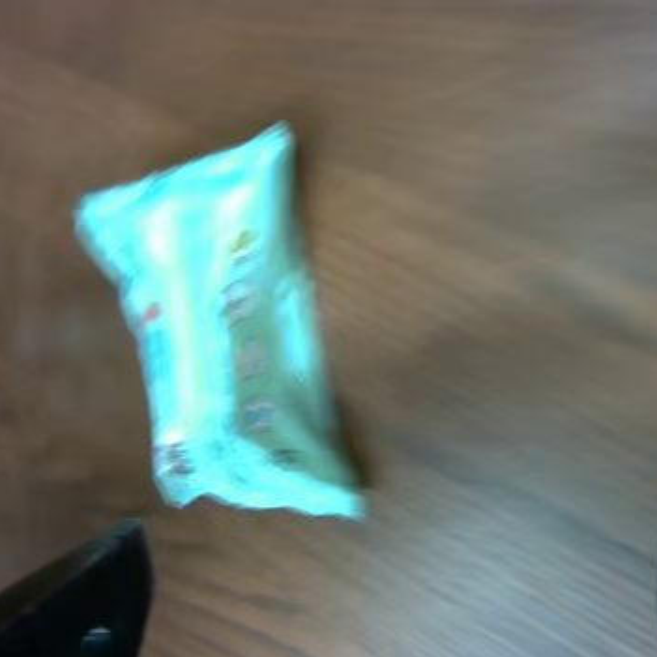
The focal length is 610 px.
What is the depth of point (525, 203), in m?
0.178
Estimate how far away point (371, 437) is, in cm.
21.2
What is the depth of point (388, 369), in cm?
20.5
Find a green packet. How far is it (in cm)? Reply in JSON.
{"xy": [188, 233], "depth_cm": 19.0}
